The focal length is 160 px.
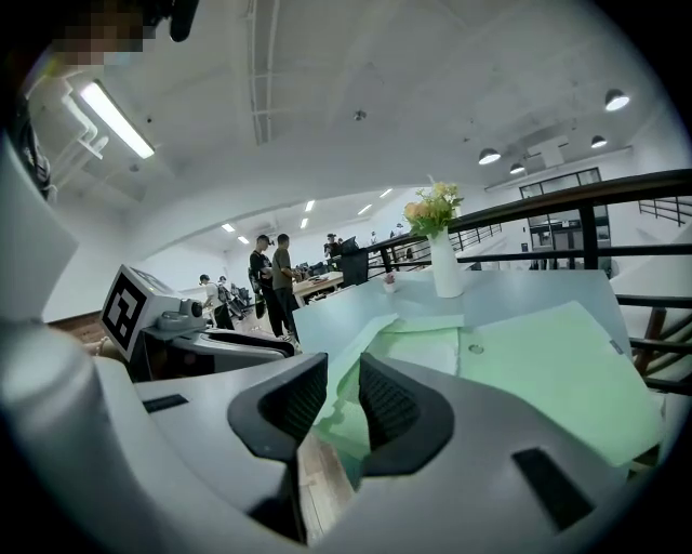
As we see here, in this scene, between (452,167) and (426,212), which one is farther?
(452,167)

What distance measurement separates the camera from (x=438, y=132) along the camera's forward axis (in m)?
2.83

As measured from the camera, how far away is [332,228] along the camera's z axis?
5.22 metres

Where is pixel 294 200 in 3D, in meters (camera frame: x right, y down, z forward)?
(-0.891, -1.276, 2.630)

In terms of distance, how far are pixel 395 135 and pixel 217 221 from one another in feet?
12.42

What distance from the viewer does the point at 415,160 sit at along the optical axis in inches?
121.45

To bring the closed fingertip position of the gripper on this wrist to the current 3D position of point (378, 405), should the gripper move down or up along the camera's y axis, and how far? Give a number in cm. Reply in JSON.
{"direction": "down", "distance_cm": 2.3}

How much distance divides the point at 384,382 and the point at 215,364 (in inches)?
5.08

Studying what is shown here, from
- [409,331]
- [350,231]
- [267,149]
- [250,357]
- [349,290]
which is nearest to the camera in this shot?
[250,357]

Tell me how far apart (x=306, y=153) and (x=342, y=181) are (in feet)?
2.72

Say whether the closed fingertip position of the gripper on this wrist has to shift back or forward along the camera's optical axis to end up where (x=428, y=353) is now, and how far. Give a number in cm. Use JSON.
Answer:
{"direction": "forward", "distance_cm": 18.5}

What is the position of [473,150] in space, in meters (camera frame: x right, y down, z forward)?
(3.371, -3.277, 3.059)

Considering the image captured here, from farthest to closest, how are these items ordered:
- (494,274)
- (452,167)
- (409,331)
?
(452,167) > (494,274) > (409,331)

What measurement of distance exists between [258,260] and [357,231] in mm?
3614

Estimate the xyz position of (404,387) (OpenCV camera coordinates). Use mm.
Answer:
(27, 53, 65)

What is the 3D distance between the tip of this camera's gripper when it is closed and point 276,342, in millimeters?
100

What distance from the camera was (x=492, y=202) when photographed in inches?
153.42

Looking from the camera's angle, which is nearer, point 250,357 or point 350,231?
point 250,357

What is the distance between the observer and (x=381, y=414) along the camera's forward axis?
0.08m

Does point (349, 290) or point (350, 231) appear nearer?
point (349, 290)

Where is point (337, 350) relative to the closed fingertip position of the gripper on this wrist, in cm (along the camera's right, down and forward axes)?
(-1.6, 15.7, 32.3)

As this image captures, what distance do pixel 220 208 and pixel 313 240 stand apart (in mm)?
3089

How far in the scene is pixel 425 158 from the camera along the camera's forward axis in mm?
3111

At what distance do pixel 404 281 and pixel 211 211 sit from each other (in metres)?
3.08

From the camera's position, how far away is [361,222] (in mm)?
5344

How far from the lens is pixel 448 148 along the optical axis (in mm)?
3088

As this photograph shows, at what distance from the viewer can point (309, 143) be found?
245.0 centimetres
